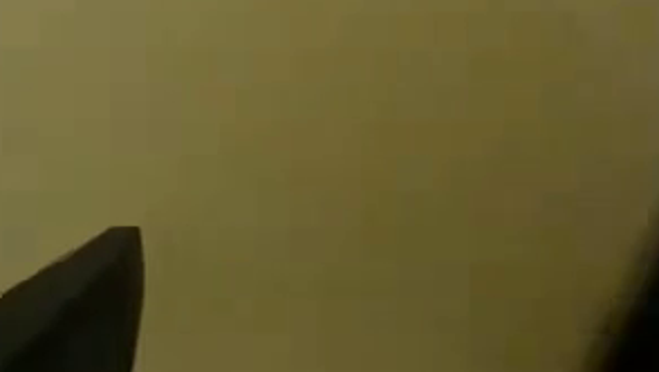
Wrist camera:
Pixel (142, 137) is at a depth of 13.6 centimetres.
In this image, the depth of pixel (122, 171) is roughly 13.6 centimetres.
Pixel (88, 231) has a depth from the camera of 13.5 centimetres.
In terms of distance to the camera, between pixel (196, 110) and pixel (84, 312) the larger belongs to pixel (196, 110).
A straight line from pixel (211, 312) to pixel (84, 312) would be 6.9 centimetres long.
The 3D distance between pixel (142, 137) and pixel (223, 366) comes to 4.8 centimetres.
